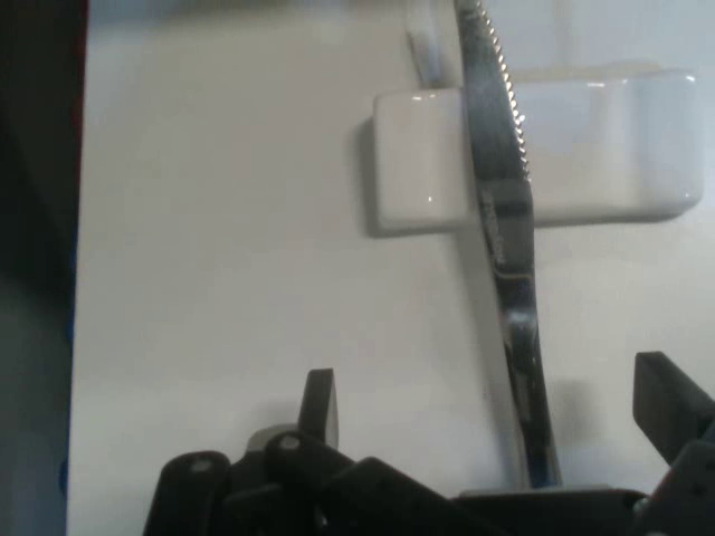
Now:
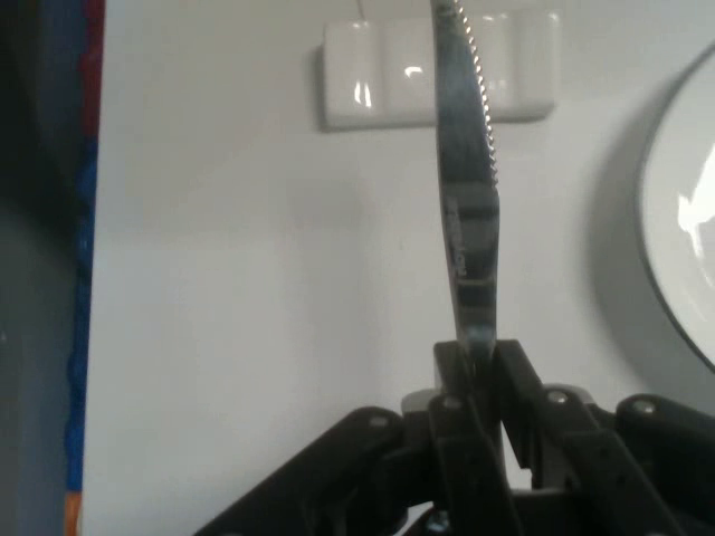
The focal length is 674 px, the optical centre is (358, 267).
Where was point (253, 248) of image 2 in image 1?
[285, 392]
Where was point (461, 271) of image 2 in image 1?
moved
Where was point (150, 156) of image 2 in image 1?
[148, 270]
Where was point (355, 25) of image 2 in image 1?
[416, 97]
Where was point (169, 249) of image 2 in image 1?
[174, 394]
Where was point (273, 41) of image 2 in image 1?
[304, 116]
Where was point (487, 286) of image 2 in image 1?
moved
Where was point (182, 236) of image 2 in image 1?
[192, 376]
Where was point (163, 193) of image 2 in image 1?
[166, 319]
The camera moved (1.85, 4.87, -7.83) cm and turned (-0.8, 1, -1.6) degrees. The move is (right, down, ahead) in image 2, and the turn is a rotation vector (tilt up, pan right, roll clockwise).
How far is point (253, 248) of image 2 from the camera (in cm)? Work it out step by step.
In image 1: (285, 392)
Lens distortion: small
Without the rotation = (285, 392) rotated by (0.8, -1, 1.6) degrees = (270, 380)
Parallax in y = 380 - 248 = 132 px
Pixels from centre = 380 - 267 = 113 px
Depth = (focal length * move down - pixels from centre * move ahead) / parallax = (674 * 4.87 - 113 * (-7.83)) / 132 = (3282.38 - (-884.79)) / 132 = 4167.17 / 132 = 31.6 cm
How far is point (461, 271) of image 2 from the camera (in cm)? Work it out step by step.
In image 1: it moved, so can't triangulate
Depth by eye ~ 17.0 cm
